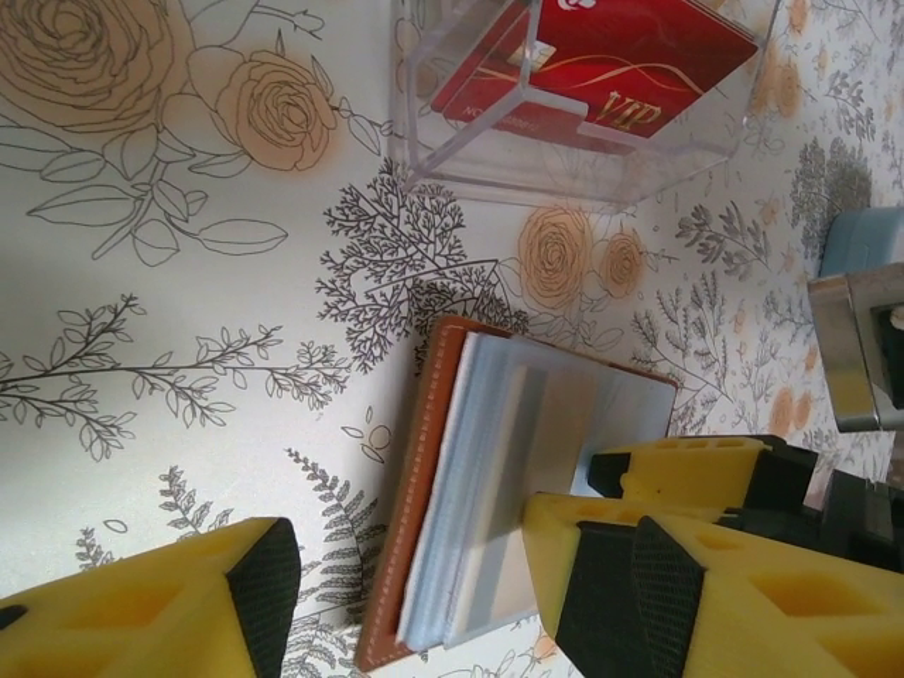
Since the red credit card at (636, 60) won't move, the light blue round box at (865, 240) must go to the left in the image to meet it.
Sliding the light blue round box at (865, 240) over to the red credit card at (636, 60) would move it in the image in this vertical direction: up.
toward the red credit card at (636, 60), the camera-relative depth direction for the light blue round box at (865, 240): closer
